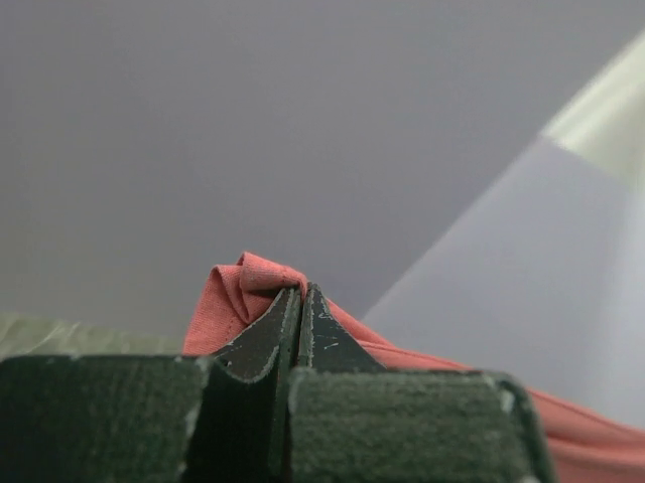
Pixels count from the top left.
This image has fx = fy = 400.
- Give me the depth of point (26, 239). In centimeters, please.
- 62.7 centimeters.
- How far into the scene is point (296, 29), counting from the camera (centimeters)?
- 58.3 centimeters.
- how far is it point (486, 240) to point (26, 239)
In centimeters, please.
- 94.6 centimeters.
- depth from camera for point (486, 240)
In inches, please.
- 38.2 inches.
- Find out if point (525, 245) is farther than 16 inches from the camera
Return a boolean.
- True
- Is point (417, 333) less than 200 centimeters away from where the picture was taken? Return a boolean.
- True
